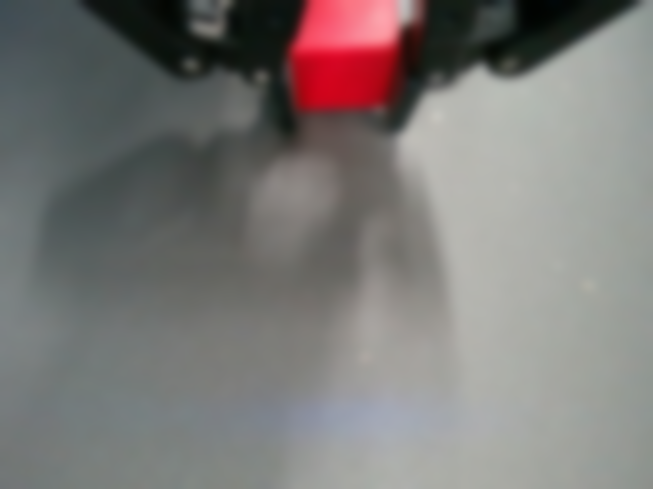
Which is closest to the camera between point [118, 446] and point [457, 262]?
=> point [118, 446]
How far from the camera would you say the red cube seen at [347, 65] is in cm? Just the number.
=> 13.1
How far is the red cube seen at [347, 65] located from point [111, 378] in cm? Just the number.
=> 12.3
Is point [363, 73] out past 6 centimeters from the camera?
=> Yes.
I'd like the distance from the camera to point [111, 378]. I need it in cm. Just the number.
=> 11.7
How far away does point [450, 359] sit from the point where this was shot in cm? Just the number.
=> 13.0
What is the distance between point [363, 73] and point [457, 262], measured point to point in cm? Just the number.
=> 7.4
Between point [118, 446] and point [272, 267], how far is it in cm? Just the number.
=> 6.8
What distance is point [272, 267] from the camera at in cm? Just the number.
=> 13.4
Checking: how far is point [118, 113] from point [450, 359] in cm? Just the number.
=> 14.9
